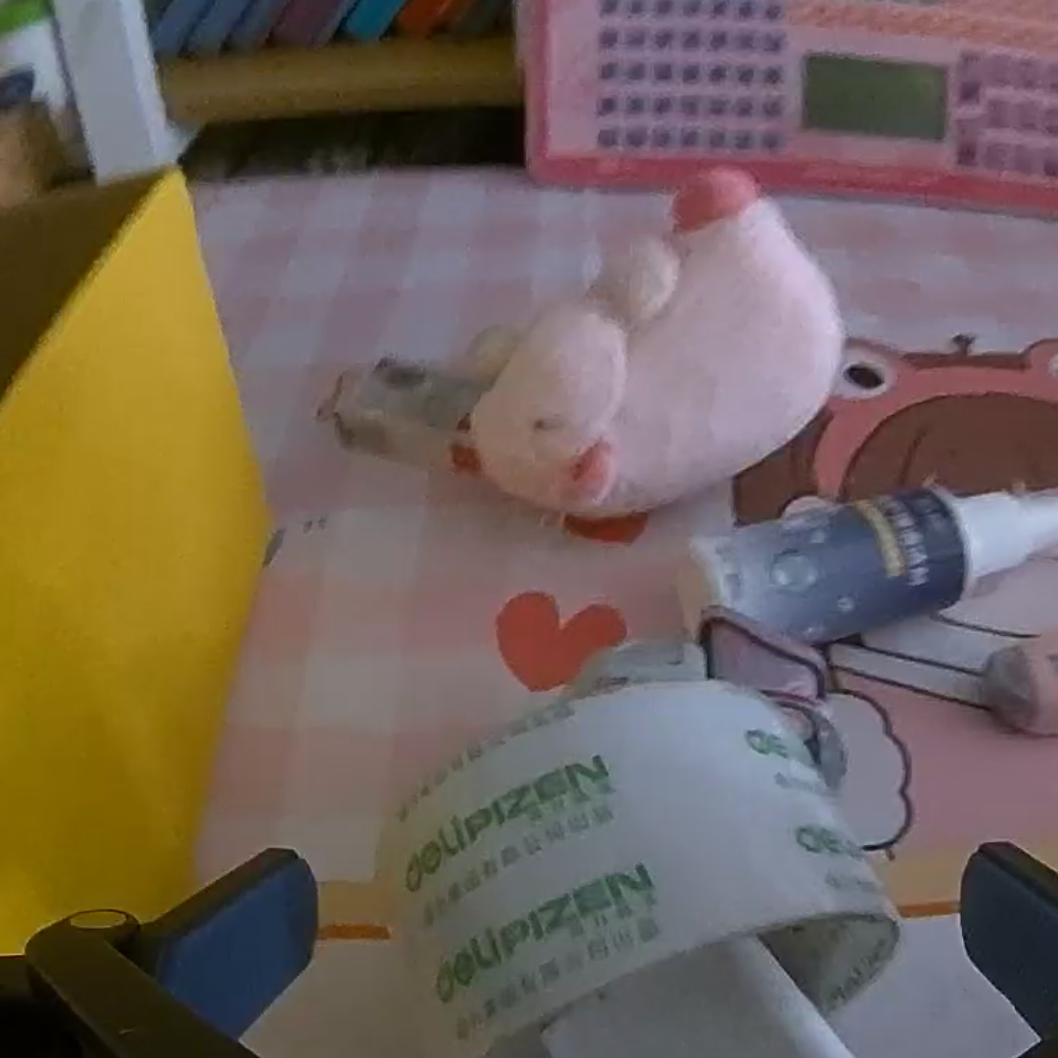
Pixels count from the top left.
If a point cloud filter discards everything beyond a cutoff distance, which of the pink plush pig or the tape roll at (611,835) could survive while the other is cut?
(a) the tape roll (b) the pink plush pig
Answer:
(a)
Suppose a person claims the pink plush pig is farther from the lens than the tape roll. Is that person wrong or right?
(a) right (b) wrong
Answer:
(a)
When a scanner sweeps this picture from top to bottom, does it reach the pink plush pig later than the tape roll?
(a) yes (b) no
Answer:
(b)
